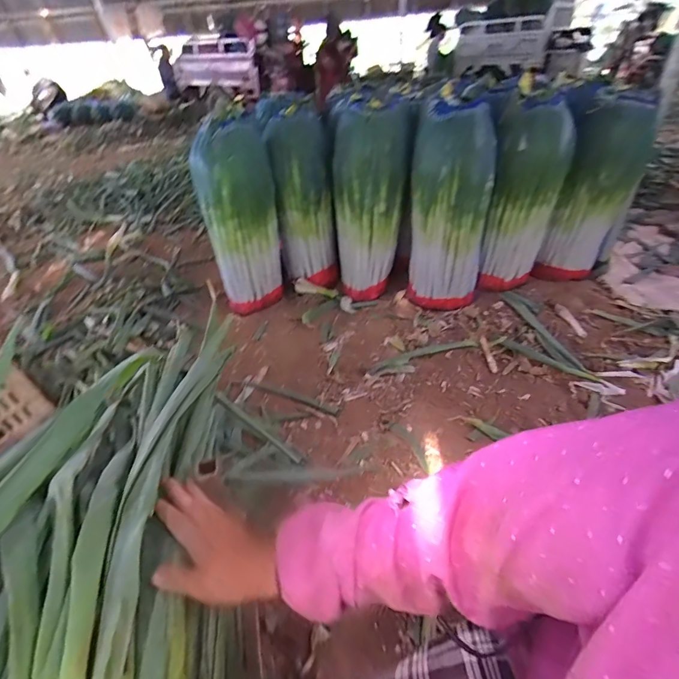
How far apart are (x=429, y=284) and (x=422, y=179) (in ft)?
1.312

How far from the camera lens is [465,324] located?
145.2 cm

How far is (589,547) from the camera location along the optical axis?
21.7cm

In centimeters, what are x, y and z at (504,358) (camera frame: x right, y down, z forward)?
(57.1, 6.7, 131.7)

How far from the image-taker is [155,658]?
1.205 feet

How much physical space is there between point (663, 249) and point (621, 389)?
3.619 feet

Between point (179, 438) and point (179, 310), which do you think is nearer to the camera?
point (179, 438)

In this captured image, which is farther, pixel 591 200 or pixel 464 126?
pixel 591 200

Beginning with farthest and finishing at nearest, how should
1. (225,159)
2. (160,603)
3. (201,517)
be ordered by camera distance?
(225,159) > (201,517) > (160,603)

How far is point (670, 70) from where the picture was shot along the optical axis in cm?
141.9

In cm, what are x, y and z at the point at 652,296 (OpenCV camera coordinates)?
(124.2, -17.0, 151.4)

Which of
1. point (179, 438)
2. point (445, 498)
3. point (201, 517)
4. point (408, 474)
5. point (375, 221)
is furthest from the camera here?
point (375, 221)

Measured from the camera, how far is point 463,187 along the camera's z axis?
4.004ft

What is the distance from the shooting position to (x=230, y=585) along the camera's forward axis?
41.7 cm

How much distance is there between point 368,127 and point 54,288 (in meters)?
1.657

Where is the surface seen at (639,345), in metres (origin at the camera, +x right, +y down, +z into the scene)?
(1.024, 0.021, 1.301)

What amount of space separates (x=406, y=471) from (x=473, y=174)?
912 millimetres

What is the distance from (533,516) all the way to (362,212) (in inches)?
51.45

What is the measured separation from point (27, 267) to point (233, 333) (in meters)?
1.464

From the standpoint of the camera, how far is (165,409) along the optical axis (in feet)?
1.791

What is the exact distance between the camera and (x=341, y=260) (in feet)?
5.205

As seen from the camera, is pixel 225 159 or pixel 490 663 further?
pixel 225 159

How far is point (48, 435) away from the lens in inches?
19.37
